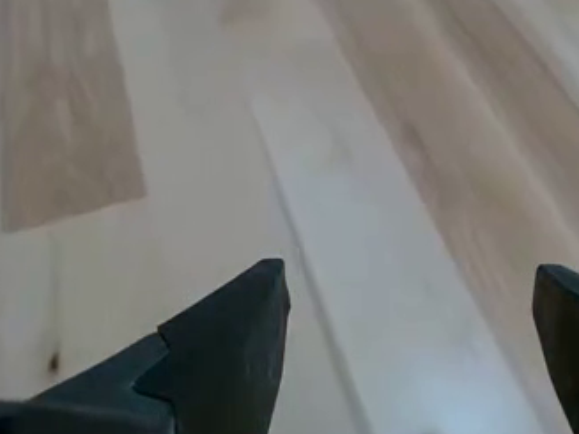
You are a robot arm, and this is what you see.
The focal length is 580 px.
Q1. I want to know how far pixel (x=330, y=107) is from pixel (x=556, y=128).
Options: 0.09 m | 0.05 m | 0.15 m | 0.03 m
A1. 0.09 m

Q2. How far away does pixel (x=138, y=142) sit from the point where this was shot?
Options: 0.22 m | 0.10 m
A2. 0.22 m

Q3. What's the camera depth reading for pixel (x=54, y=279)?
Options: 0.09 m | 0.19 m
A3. 0.19 m

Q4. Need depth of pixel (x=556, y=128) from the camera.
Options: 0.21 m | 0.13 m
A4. 0.21 m

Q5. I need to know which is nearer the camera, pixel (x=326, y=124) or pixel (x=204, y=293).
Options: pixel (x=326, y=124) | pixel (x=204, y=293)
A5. pixel (x=204, y=293)

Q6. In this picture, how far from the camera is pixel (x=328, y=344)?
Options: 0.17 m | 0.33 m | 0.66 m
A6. 0.17 m

